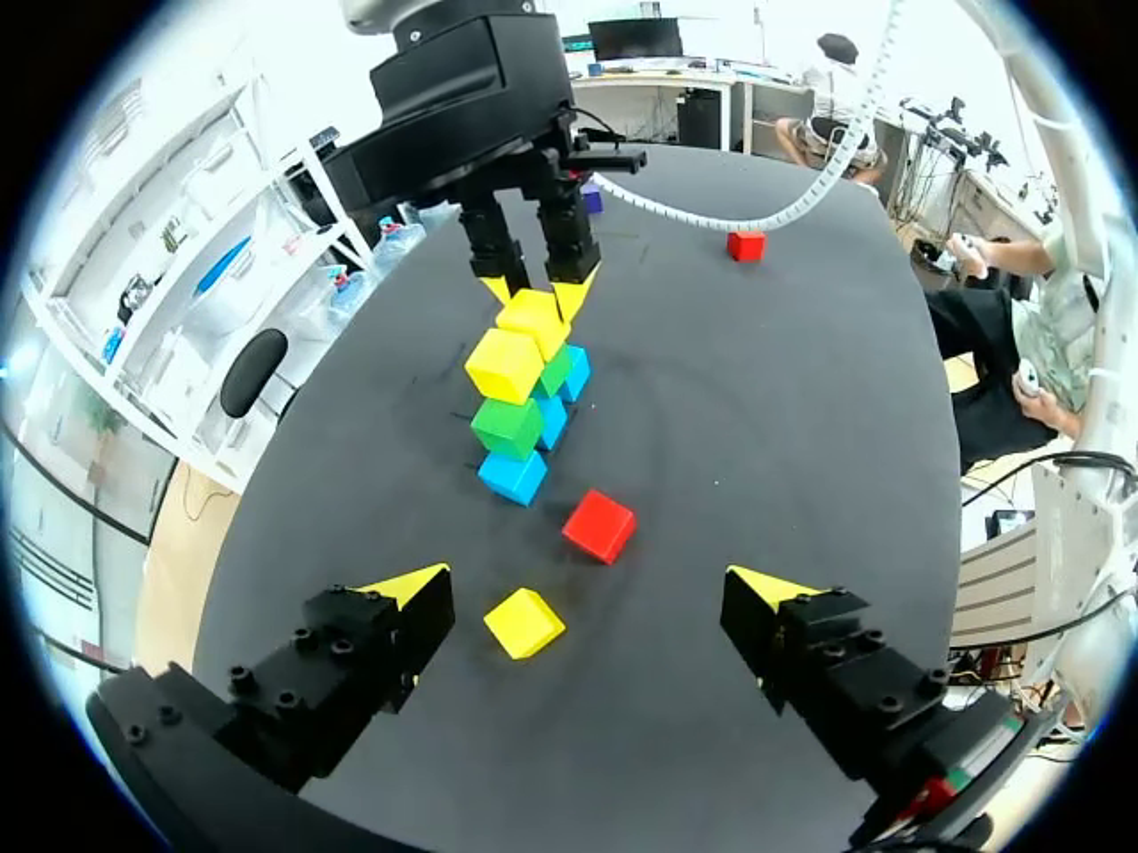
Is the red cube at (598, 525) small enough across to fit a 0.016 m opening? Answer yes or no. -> No
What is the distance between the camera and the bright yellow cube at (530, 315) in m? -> Around 0.209 m
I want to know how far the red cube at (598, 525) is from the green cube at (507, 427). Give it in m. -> Around 0.076 m
